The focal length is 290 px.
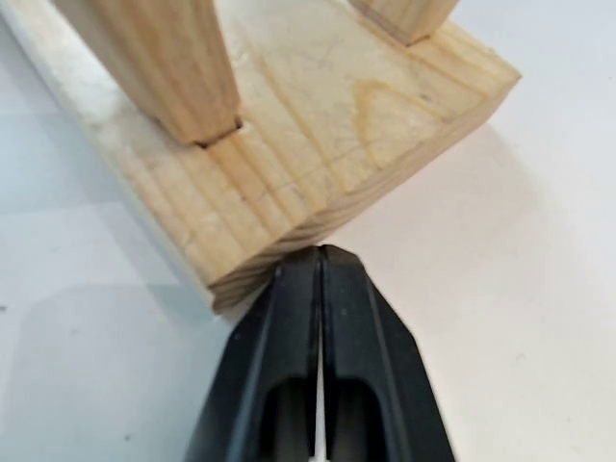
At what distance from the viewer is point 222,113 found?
2.92 inches

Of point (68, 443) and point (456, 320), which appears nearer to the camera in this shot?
point (68, 443)

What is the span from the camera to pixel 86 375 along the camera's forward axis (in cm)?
7.4

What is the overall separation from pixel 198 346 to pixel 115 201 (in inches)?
1.99

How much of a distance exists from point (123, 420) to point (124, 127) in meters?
0.075

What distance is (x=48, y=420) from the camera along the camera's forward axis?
2.80 inches

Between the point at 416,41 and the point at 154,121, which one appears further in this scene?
the point at 416,41

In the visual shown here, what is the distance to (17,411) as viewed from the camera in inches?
2.79

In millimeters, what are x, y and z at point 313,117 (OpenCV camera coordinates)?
(0, -38, 87)

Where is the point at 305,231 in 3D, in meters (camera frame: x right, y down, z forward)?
(-0.002, -0.004, 0.078)

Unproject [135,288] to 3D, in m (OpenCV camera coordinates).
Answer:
(-0.050, 0.012, 0.082)

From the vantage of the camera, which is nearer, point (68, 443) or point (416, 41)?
point (68, 443)

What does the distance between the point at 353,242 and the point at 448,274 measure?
0.034 metres

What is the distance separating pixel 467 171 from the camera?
0.115 m

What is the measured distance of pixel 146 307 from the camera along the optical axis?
81 mm

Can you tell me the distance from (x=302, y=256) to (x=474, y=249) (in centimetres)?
6.5

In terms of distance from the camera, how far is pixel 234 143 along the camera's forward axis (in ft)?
0.262

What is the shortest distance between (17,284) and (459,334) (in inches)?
5.13

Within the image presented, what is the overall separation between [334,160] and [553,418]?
0.102 metres

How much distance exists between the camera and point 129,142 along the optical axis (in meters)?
0.076

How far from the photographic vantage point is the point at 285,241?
2.95 inches
